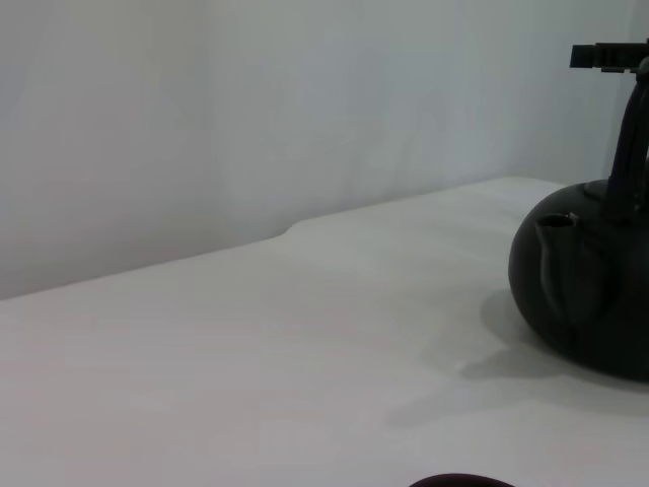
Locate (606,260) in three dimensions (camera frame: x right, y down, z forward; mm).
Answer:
(153, 7, 331)

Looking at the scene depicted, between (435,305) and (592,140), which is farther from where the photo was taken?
(592,140)

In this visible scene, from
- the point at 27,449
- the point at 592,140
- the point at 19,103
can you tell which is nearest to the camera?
the point at 27,449

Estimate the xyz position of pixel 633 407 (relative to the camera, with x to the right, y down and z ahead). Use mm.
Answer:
(168, 86, 333)

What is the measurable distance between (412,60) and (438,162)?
0.421 ft

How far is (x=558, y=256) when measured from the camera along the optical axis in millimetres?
344

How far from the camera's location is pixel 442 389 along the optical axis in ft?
1.131

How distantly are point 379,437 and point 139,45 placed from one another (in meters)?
0.322

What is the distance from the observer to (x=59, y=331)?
404 mm

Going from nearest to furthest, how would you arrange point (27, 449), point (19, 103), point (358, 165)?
point (27, 449) → point (19, 103) → point (358, 165)

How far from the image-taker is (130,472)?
0.285 metres

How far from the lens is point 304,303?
1.449 feet

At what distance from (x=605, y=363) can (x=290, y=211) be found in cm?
32.3

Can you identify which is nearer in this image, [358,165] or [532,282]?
[532,282]

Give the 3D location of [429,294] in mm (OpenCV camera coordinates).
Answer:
(83, 36, 457)

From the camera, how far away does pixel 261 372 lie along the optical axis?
0.358 meters

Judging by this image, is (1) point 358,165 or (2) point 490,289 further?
(1) point 358,165

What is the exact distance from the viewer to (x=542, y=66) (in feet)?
2.522

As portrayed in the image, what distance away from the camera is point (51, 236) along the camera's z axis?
459 mm

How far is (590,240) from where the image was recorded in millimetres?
335

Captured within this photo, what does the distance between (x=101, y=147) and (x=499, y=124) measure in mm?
486

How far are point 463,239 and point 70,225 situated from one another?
1.102ft

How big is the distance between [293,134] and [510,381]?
0.308 m
